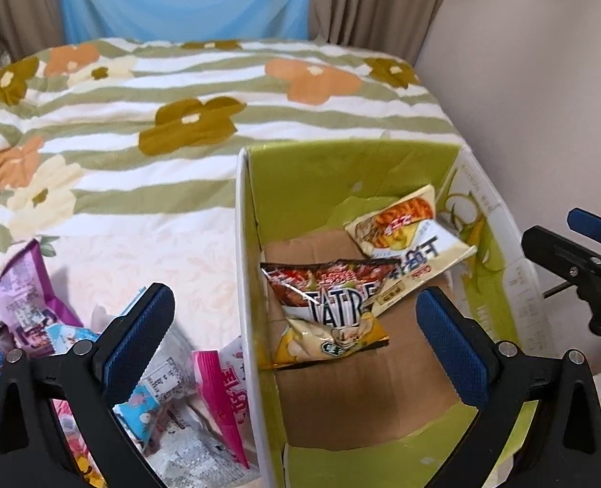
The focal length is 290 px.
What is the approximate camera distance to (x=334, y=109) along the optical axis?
763mm

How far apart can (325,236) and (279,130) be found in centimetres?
44.6

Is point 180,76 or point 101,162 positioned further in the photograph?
point 180,76

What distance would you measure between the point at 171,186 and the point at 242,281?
46.4 centimetres

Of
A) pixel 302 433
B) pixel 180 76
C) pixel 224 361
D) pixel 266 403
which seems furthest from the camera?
pixel 180 76

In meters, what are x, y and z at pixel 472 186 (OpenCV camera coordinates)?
(0.192, -0.058, 0.276)

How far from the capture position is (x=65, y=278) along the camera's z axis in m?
0.271

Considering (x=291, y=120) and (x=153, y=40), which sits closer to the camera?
(x=291, y=120)

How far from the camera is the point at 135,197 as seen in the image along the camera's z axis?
54.5 centimetres

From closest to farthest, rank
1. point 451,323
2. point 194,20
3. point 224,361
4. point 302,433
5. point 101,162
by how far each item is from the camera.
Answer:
point 451,323, point 224,361, point 302,433, point 101,162, point 194,20

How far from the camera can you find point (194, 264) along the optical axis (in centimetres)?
31.9

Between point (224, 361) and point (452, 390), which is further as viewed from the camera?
point (452, 390)

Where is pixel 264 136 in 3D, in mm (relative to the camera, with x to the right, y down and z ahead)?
(-88, -261, 668)

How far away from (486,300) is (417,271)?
0.326 ft

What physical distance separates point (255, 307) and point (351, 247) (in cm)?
17.1

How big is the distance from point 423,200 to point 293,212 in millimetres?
144

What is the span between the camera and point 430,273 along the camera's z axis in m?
0.257

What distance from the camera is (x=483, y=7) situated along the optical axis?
0.607m

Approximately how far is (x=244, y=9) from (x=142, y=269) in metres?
1.296

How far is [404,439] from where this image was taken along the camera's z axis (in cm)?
23.9

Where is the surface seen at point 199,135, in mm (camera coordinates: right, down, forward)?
(-246, -256, 630)

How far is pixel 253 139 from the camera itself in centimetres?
65.6

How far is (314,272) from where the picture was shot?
233mm
